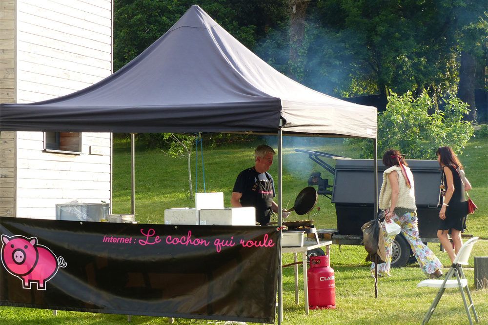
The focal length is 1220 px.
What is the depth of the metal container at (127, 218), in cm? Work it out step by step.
Endpoints: (121, 218), (135, 217)
Real span ≈ 15.0 cm
Span in pixels = √((135 - 121)² + (218 - 217)²) = 14 px
Distance = focal length · real span / span in pixels = 1220 · 15.0 / 14 = 1307.1 cm
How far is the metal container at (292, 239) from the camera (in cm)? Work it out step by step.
Endpoints: (281, 239), (304, 239)
Real span ≈ 22.6 cm
Span in pixels = 304 - 281 = 23 px
Distance = focal length · real span / span in pixels = 1220 · 22.6 / 23 = 1198.8 cm
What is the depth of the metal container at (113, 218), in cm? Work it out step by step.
Endpoints: (105, 217), (121, 217)
Real span ≈ 16.7 cm
Span in pixels = 121 - 105 = 16 px
Distance = focal length · real span / span in pixels = 1220 · 16.7 / 16 = 1273.4 cm
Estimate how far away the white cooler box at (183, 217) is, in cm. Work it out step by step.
Endpoints: (164, 216), (199, 216)
Real span ≈ 33.0 cm
Span in pixels = 199 - 164 = 35 px
Distance = focal length · real span / span in pixels = 1220 · 33.0 / 35 = 1150.3 cm
